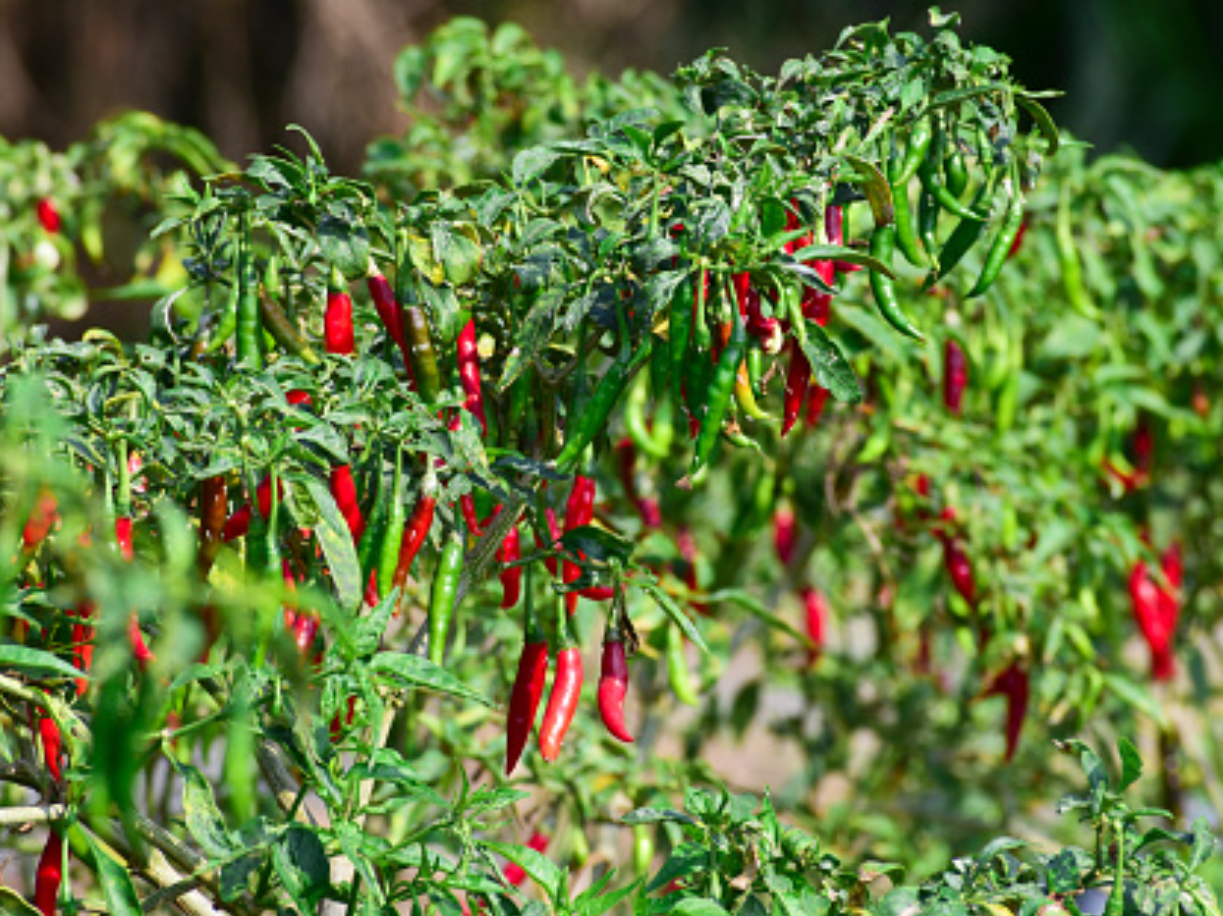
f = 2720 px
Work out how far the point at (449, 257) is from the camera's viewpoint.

~1.28 m

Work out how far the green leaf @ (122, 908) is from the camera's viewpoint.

~1.15 m

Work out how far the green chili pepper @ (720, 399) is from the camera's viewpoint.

~1.19 m

